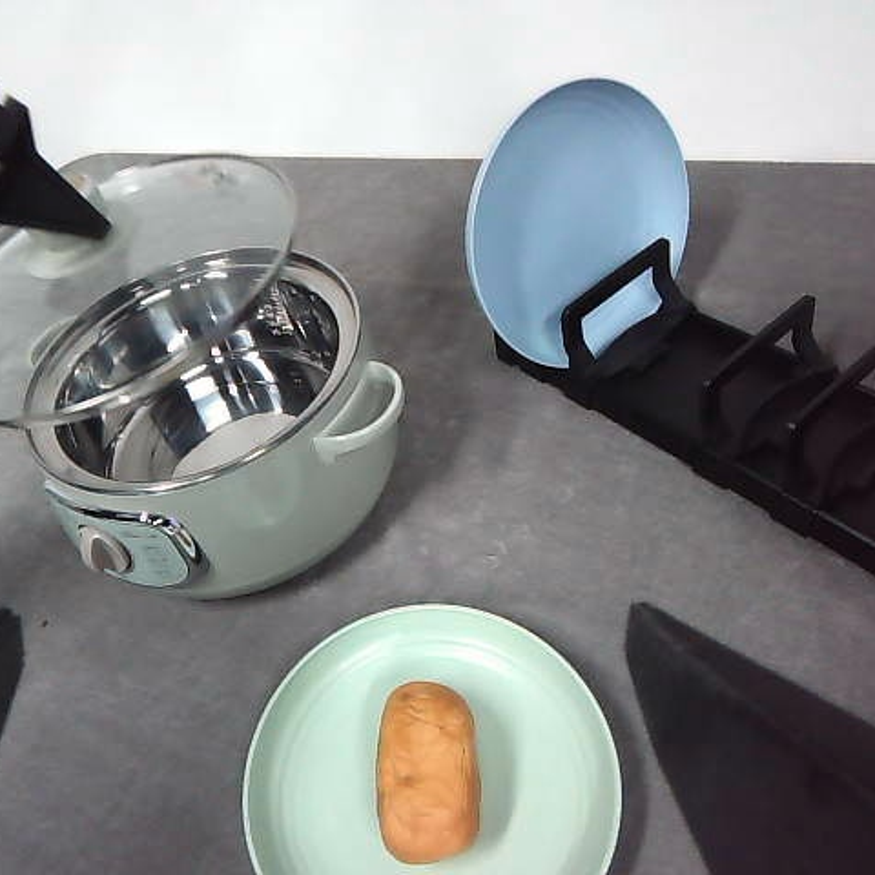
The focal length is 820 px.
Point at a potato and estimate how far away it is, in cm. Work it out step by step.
Location: (427, 764)
Edges: (378, 772), (478, 772)
Size in the image = 478 - 378 = 100 px
Actual size: about 5.0 cm
Distance from the camera = focal length * actual size / size in the image = 820 * 5.0 / 100 = 41.0 cm
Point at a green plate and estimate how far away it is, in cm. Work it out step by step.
Location: (549, 766)
Edges: (252, 740), (611, 740)
Size in the image = 611 - 252 = 359 px
Actual size: about 19.6 cm
Distance from the camera = focal length * actual size / size in the image = 820 * 19.6 / 359 = 44.8 cm
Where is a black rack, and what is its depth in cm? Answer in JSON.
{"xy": [788, 429], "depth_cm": 47.6}
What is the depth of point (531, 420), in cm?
62.1
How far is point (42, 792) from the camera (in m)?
0.516
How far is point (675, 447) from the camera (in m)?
0.559
